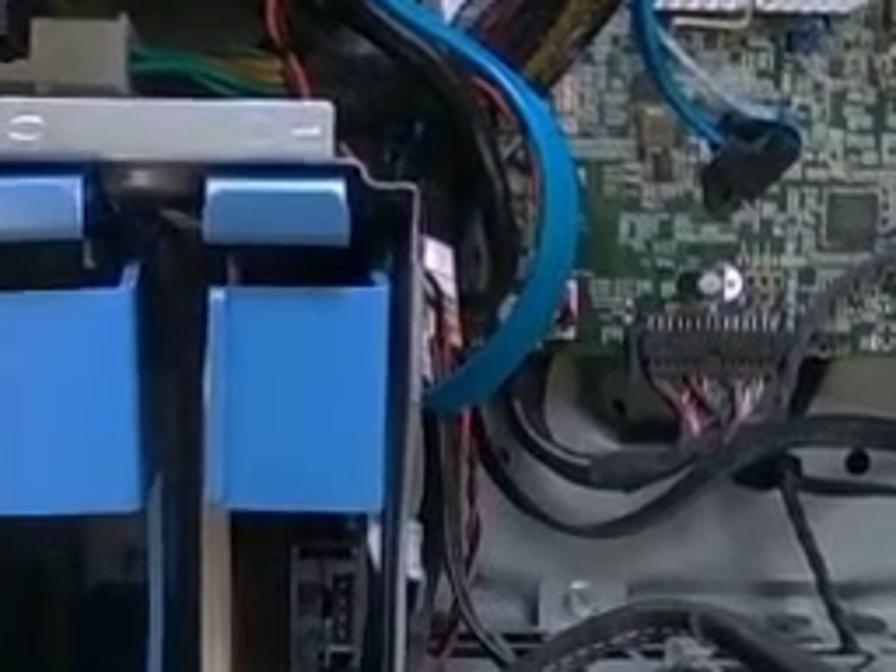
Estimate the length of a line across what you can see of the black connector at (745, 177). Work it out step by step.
True size ≈ 2.0 cm
Endpoints: (731, 210), (770, 120)
Size in pixels = √((770 − 731)² + (210 − 120)²) = 98 px
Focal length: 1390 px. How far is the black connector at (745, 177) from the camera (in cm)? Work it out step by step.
Distance = focal length × true size ÷ size in pixels = 1390 × 2.0 ÷ 98 = 28.4 cm
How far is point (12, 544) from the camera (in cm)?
27.7
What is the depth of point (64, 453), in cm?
16.1
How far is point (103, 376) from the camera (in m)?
0.160
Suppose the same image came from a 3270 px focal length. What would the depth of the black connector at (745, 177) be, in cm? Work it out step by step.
Distance = focal length × true size ÷ size in pixels = 3270 × 2.0 ÷ 98 = 66.7 cm
